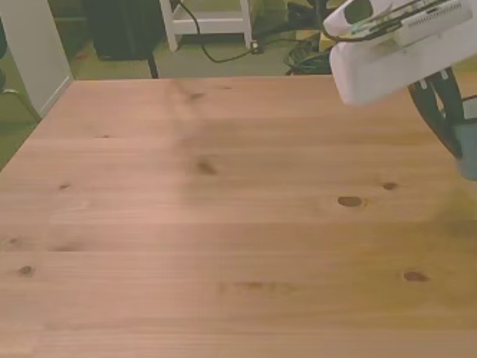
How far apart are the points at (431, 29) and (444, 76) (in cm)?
5.5
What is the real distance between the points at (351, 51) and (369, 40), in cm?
2.4
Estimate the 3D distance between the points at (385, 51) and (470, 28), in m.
0.104
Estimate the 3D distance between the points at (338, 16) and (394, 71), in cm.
8.7
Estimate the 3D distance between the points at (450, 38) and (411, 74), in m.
0.061
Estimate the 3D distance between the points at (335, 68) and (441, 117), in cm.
13.4
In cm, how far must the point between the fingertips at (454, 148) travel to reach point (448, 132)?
2.5
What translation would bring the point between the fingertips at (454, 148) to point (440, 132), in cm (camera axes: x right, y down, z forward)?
-1.9, -1.8, -1.0
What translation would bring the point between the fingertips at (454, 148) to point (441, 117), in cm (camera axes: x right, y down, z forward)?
-1.8, -3.6, -1.5
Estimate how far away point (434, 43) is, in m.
0.625
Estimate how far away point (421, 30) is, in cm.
62.4
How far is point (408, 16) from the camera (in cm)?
60.5
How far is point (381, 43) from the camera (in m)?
0.614
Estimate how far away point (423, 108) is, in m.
0.640
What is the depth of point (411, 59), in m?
0.619
